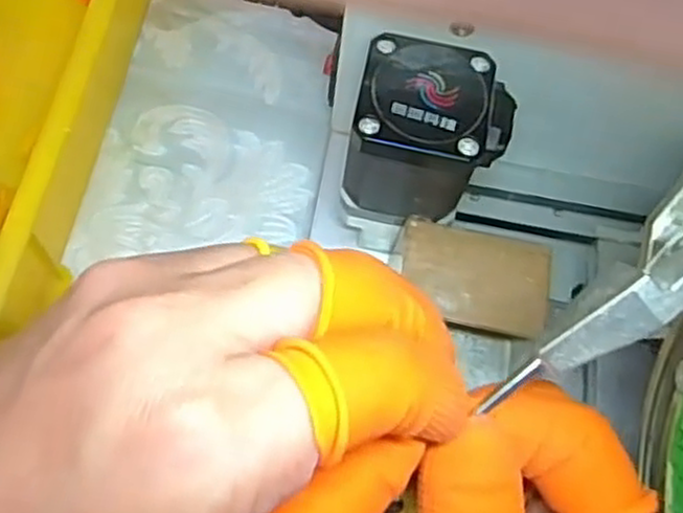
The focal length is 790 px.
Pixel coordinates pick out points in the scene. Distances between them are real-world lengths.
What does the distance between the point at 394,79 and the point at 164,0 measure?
19.2 centimetres

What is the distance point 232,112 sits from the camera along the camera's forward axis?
1.184 ft

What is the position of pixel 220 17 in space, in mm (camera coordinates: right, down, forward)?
(-61, -119, 376)

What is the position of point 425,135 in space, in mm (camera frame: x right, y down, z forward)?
(26, -38, 240)

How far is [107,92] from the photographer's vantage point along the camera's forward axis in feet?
1.18

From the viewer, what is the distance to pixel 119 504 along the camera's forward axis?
118 mm

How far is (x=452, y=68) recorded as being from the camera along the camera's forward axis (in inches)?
9.81

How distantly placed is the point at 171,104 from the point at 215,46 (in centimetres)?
3.8

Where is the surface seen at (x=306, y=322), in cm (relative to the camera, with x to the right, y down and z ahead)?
(-0.6, 1.1, 13.7)

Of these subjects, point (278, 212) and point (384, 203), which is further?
point (278, 212)

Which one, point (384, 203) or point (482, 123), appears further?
point (384, 203)

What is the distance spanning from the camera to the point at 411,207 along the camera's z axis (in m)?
0.28

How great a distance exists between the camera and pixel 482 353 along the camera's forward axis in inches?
12.09

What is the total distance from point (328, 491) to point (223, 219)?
210 mm

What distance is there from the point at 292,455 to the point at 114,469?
26 mm

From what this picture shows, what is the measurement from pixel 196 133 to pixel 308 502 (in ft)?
0.78

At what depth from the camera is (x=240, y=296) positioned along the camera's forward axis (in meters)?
0.13

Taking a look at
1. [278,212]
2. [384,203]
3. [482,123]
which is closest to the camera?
[482,123]

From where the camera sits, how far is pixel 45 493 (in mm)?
122

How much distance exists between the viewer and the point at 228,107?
36.2 centimetres

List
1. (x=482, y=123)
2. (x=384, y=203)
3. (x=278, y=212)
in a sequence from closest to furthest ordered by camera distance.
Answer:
(x=482, y=123) → (x=384, y=203) → (x=278, y=212)
